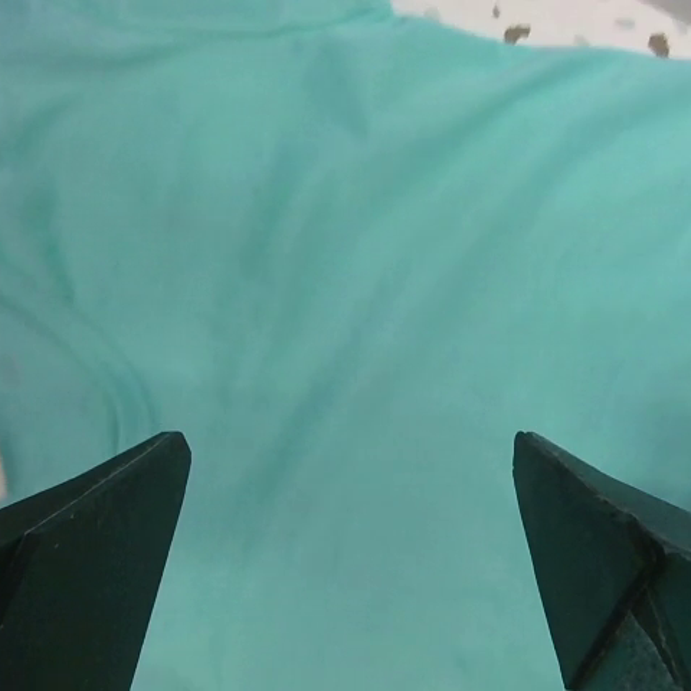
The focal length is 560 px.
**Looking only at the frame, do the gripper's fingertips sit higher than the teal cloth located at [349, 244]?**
No.

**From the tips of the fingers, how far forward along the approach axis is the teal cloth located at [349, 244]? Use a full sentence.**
In the gripper's forward direction, the gap from the tips to the teal cloth measures 161 mm.

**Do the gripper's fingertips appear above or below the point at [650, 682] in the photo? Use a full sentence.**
In the photo, the gripper's fingertips are above the point at [650, 682].

